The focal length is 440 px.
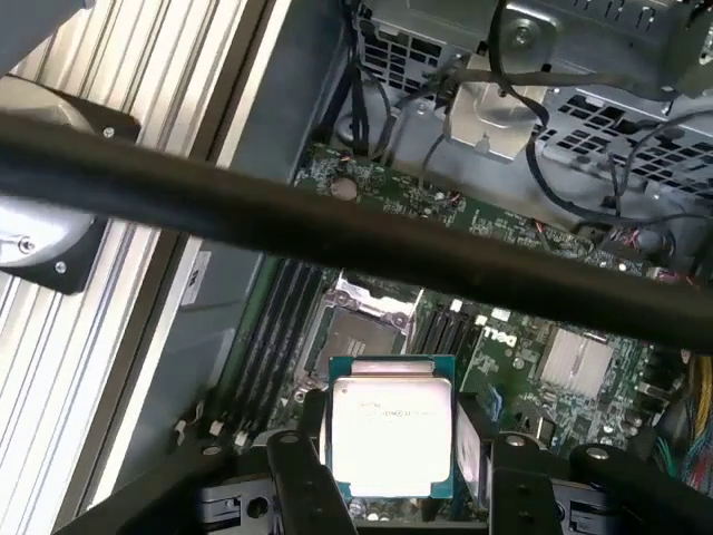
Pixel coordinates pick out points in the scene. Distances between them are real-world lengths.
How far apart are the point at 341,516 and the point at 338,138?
1.052 ft

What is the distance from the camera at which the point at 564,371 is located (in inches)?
12.75

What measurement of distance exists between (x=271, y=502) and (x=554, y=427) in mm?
225

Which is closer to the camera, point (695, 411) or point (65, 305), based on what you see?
point (695, 411)

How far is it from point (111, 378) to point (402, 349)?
0.666ft

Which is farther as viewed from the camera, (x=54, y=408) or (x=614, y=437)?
(x=54, y=408)

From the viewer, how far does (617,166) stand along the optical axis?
0.34 metres

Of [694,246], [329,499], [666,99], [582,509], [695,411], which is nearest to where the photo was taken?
[329,499]

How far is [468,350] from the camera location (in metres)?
0.33

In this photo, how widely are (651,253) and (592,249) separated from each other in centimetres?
4.7

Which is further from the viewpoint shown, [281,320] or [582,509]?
[281,320]

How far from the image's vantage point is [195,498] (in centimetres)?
9.5

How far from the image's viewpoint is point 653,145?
290 mm

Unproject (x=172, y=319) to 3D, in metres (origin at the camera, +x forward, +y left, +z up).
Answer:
(0.195, 0.082, -0.021)

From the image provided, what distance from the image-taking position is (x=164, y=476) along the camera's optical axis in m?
0.09

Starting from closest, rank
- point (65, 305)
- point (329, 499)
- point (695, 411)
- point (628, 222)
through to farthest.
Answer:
point (329, 499), point (695, 411), point (628, 222), point (65, 305)

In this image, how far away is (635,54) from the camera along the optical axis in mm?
253

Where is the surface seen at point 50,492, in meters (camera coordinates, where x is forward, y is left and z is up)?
(0.371, 0.262, -0.187)

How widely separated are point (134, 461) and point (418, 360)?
184 mm

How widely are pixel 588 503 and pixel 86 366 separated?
39.2 cm

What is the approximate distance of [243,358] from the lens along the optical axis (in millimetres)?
340

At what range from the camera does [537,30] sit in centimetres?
25.7

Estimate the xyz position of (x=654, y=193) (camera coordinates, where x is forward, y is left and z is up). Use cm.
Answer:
(34.7, -23.6, 6.3)
